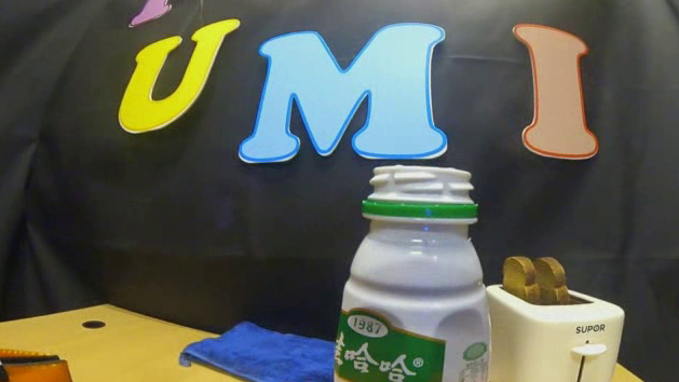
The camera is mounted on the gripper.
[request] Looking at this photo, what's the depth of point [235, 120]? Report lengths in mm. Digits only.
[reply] 538
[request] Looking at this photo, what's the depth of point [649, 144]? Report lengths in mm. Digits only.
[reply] 392
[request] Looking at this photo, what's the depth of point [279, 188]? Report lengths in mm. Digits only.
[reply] 503
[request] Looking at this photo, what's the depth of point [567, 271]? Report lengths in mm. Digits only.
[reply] 411
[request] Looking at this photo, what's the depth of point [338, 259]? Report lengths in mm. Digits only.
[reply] 477
